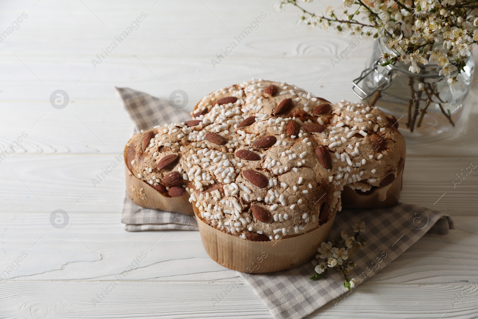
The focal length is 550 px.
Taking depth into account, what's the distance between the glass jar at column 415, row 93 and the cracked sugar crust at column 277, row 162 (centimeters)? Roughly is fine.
Approximately 18 cm.
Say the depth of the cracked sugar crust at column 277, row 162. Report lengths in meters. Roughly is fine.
About 0.48 m from the camera.
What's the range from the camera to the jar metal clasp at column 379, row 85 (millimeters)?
It's 575 mm away.
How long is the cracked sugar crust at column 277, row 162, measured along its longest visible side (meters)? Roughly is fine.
Roughly 0.25 m.
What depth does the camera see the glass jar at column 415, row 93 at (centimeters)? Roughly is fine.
It's 55 cm away.
